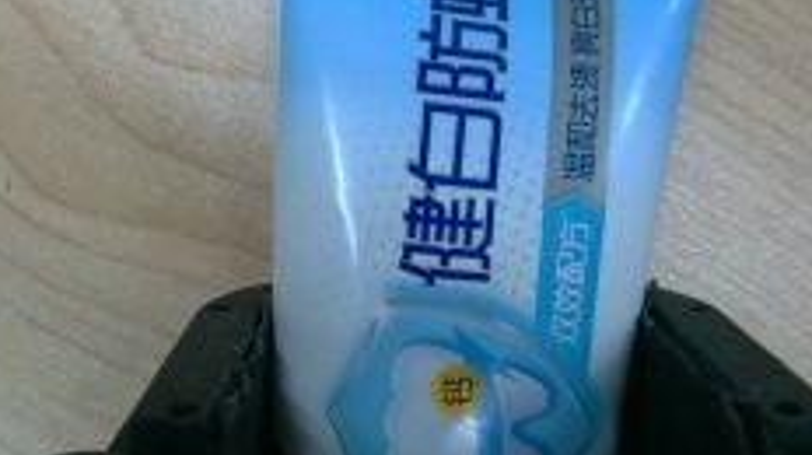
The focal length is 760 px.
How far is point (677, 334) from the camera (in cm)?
8.0
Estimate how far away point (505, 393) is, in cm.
7.5
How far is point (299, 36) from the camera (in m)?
0.077
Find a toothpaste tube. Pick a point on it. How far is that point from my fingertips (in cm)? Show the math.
Where the fingertips would meet: pixel (447, 338), depth ≈ 11.2 cm
Toothpaste tube: pixel (488, 1), depth ≈ 7.5 cm
Ahead = object depth - fingertip depth = 7.5 - 11.2 = -3.7 cm
Right of the fingertips ≈ 0.1 cm
Down from the fingertips ≈ -3.5 cm
Straight-line distance = √(ahead² + right² + down²) = √((-3.7)² + 0.1² + (-3.5)²) = 5.1 cm
